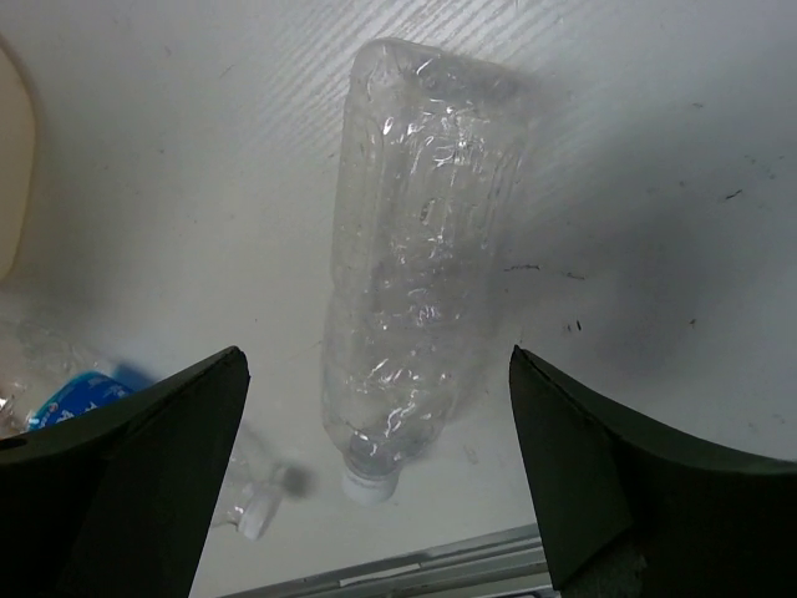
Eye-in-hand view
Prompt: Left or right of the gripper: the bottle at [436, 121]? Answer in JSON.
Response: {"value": "right"}

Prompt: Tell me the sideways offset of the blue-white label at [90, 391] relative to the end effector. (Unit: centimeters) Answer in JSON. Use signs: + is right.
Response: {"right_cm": -18.4}

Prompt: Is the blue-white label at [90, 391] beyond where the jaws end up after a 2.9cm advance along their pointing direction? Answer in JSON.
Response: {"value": true}

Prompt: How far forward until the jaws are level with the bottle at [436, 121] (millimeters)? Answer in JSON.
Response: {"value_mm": 108}

